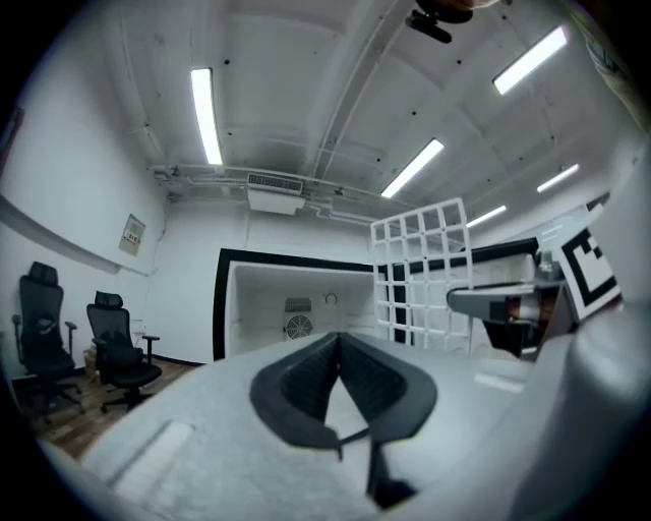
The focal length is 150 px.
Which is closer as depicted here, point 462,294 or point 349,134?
point 462,294

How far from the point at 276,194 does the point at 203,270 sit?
71.31 inches

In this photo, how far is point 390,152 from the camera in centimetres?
232.1

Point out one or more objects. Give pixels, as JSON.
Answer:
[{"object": "open white wire grid", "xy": [423, 270]}]

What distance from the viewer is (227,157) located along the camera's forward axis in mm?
2063

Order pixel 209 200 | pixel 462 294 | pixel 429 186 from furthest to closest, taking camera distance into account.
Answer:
1. pixel 429 186
2. pixel 209 200
3. pixel 462 294

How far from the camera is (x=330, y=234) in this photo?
3.23 m

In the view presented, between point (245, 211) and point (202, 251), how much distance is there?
3.659ft

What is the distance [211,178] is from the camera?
2.11 m

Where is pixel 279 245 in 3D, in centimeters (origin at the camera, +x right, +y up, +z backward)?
(-93.1, 25.0, -281.2)

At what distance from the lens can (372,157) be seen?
2458 millimetres

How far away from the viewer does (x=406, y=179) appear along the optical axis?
205.3cm

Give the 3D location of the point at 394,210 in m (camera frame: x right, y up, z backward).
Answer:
(1.647, 1.230, -3.595)

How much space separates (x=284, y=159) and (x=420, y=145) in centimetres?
240.2

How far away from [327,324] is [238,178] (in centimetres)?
287.2

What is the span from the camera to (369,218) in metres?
3.00

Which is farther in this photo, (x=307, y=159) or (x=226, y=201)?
(x=226, y=201)

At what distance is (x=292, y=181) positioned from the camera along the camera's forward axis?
226.7cm
